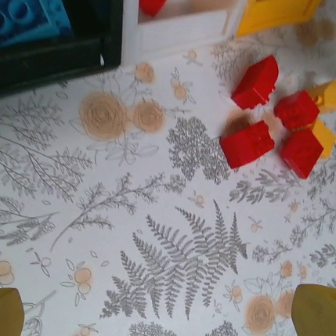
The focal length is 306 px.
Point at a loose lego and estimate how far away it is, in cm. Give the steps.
Location: (247, 144)
Edges: (224, 155), (270, 135)
Size in the image = sqrt((270 - 224)^2 + (155 - 135)^2) = 50 px
Real size ≈ 5.0 cm
Distance = focal length * real size / size in the image = 306 * 5.0 / 50 = 30.6 cm
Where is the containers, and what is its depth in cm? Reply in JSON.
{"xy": [16, 66], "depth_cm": 18.7}
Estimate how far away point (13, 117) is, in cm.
22.2
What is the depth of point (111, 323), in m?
0.246
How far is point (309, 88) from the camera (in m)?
0.357
